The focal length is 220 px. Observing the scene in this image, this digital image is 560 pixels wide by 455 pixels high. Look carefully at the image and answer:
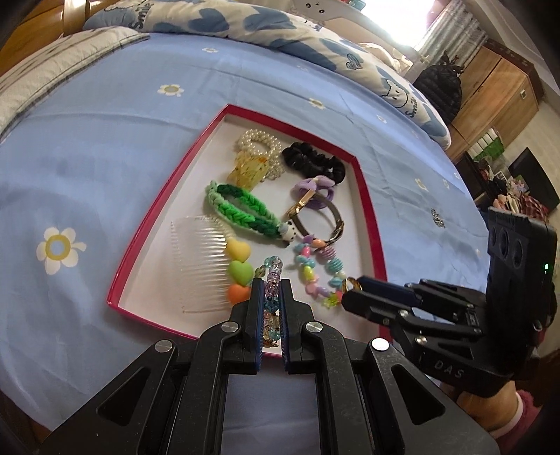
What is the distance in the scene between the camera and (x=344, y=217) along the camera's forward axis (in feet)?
0.845

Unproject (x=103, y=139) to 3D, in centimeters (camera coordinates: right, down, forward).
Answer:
(-20.1, -10.9, 18.6)

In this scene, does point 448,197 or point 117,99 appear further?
point 448,197

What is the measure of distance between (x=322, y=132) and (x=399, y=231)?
8.76 inches

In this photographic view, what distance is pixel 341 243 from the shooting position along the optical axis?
229mm

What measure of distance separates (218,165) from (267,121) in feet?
0.390

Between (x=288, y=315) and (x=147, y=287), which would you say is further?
(x=147, y=287)

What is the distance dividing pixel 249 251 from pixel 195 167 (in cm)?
11.4

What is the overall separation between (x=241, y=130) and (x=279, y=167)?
0.083 meters

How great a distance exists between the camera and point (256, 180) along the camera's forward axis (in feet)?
0.702

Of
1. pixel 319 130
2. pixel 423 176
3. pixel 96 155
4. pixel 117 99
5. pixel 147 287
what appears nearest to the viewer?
pixel 147 287

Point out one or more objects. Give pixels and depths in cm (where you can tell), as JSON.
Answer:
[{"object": "green braided band", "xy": [245, 210]}, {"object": "red-rimmed white tray", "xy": [159, 207], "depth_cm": 15.3}, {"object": "clear comb", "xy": [200, 259]}, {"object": "glass bead bracelet", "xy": [272, 280]}]

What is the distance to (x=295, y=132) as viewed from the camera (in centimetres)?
29.7

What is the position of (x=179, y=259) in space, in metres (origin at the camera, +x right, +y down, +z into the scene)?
(-0.069, 0.022, 0.154)

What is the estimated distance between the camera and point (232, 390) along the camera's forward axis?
0.114 meters

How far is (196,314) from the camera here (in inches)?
5.44

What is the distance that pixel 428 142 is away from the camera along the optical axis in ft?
2.684

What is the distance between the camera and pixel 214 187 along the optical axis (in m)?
0.195
